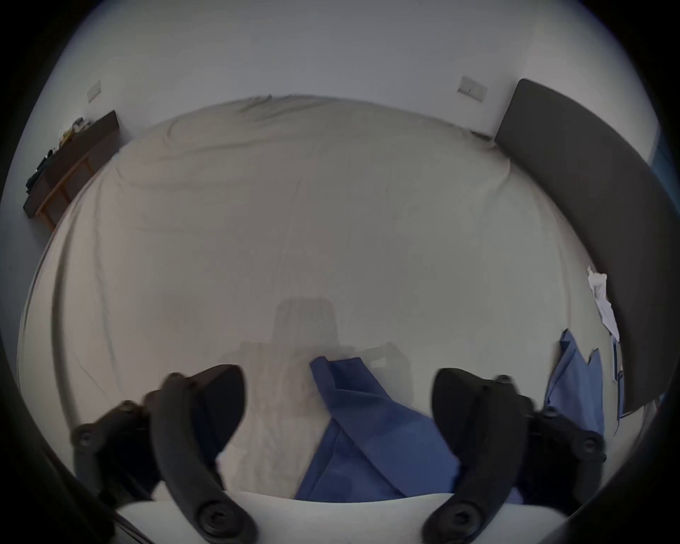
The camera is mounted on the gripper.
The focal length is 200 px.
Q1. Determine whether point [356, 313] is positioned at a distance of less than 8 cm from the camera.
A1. No

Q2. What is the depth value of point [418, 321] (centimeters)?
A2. Around 17.1 cm

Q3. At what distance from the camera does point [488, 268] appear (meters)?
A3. Around 0.218 m

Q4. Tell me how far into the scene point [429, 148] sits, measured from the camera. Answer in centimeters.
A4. Around 42.4 cm

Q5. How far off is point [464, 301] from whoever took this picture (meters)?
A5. Around 0.188 m

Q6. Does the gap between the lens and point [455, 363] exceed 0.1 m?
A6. Yes

